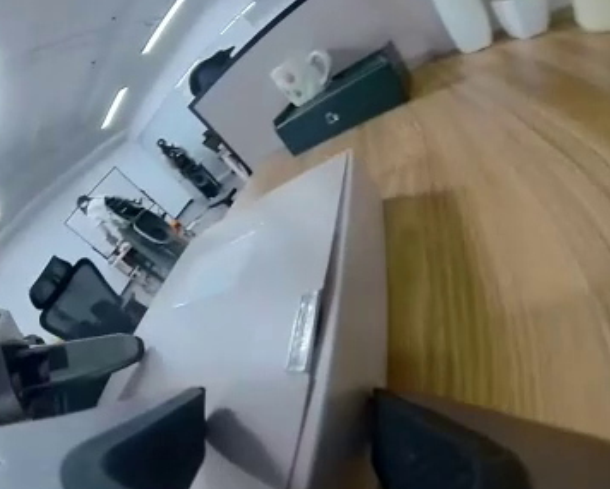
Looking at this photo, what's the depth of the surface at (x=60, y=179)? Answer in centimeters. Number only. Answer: 358.4
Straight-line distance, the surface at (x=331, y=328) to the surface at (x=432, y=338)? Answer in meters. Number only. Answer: 0.065
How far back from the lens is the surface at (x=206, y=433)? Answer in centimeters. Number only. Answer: 8.6
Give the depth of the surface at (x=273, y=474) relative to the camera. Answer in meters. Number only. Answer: 0.063
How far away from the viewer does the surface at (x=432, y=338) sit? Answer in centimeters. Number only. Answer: 12.3
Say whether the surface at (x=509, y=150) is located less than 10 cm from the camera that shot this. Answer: no
